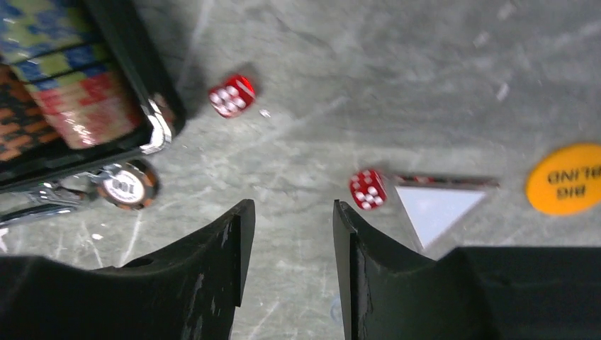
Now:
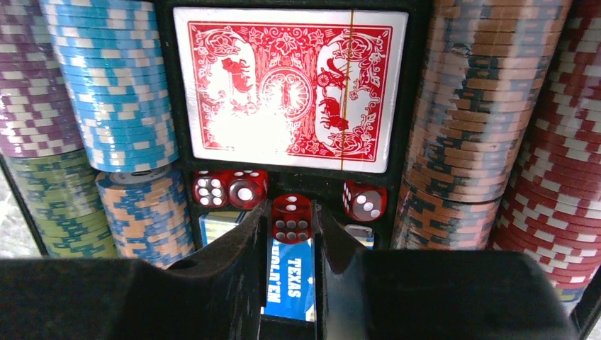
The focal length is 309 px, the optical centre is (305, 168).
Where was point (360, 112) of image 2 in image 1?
out of view
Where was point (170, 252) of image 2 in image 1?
out of view
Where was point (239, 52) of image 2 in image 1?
out of view
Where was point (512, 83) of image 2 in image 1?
out of view
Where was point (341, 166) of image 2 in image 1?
out of view
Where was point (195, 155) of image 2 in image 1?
out of view
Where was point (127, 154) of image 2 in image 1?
out of view
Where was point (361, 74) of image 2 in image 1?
out of view
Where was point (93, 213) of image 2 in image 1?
out of view
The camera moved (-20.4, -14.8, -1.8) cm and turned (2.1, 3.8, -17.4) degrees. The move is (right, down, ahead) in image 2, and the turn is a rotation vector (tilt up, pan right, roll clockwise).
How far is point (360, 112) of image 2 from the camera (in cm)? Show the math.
Same point in image 1: out of view, so can't triangulate
Depth ≈ 12.6 cm
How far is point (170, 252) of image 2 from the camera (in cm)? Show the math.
Same point in image 1: out of view, so can't triangulate
Depth ≈ 15.6 cm
